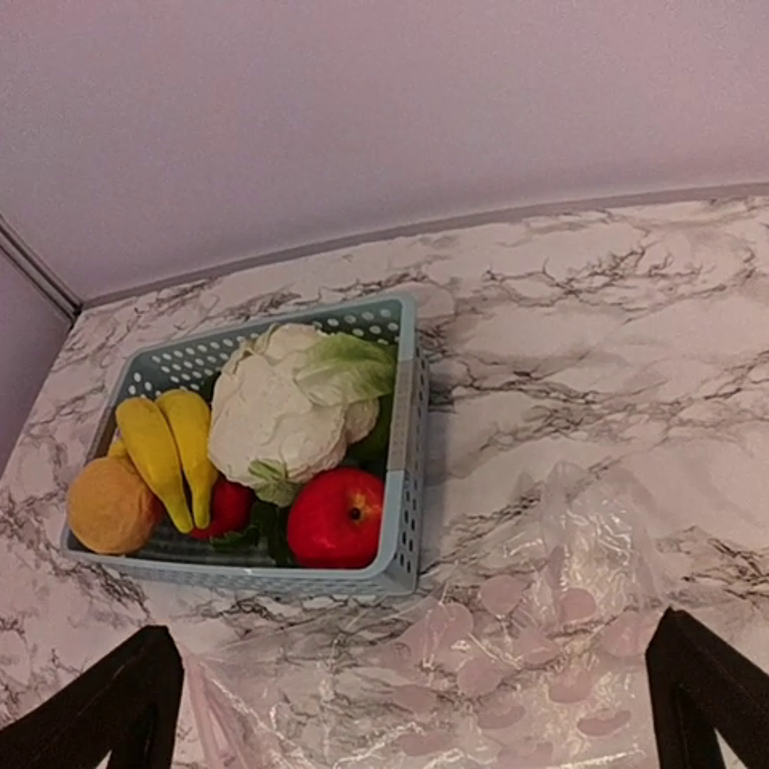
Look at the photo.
Prompt: In image pixel coordinates, with x growing rightward, does the green leaf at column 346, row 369 have a larger x value than the fruit at column 186, row 412?
Response: Yes.

Prompt: Turn the photo upside down with a half-turn. Is the fruit at column 186, row 412 then to the right or left of the green leaf?
Response: Right.

